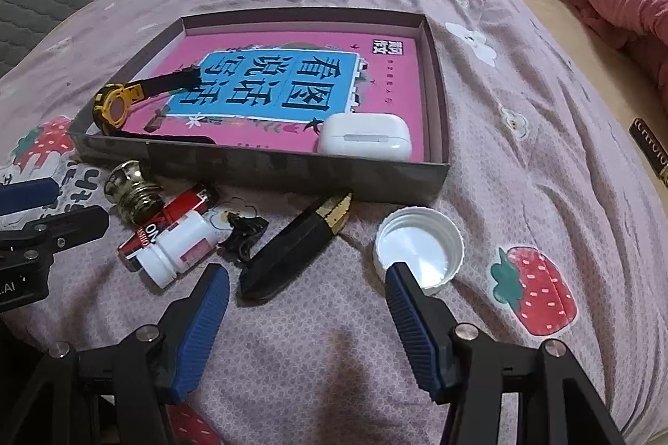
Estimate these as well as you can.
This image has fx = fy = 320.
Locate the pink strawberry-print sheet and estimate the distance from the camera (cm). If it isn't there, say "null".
(548,145), 21.3 cm
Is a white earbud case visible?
yes
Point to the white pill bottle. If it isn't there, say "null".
(180,247)
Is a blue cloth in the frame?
no
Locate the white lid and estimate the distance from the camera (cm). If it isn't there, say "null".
(420,244), 17.7 cm
